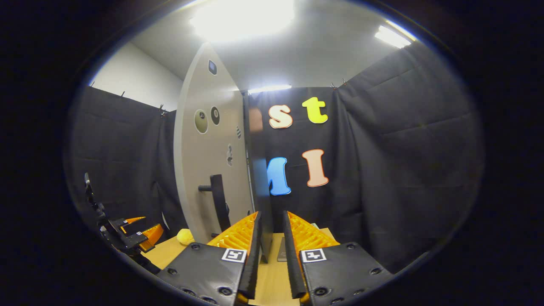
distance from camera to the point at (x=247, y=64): 147.5 centimetres
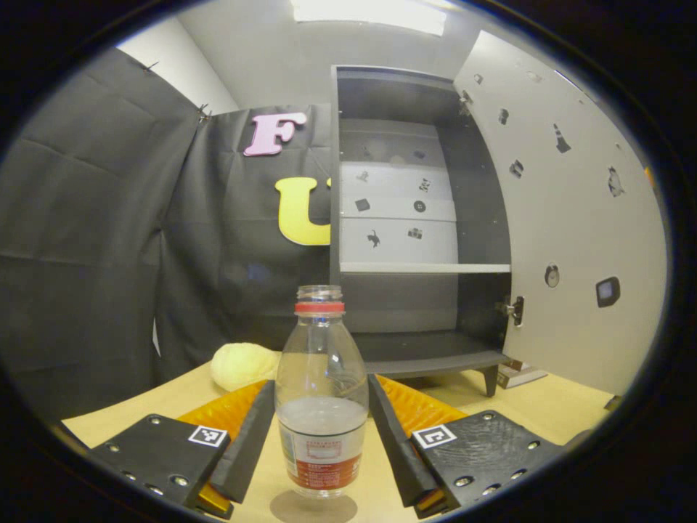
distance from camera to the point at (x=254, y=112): 96.9 centimetres
